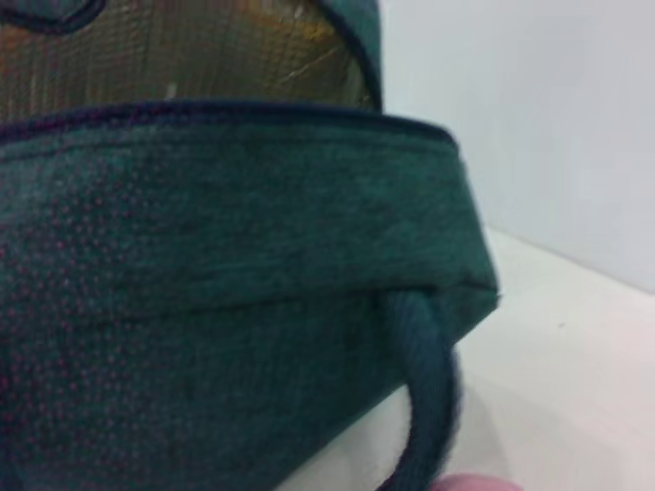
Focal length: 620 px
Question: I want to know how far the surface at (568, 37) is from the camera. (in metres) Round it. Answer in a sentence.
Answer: From the look of it, the surface at (568, 37) is 0.43 m from the camera.

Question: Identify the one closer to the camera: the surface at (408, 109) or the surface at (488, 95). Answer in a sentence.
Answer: Of the surface at (408, 109) and the surface at (488, 95), the one in front from the camera's view is the surface at (488, 95).

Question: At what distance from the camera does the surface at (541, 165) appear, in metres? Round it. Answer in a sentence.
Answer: Seen from the camera, the surface at (541, 165) lies at a depth of 0.48 m.

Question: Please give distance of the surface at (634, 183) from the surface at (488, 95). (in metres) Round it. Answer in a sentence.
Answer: The Euclidean distance from the surface at (634, 183) to the surface at (488, 95) measures 0.14 m.

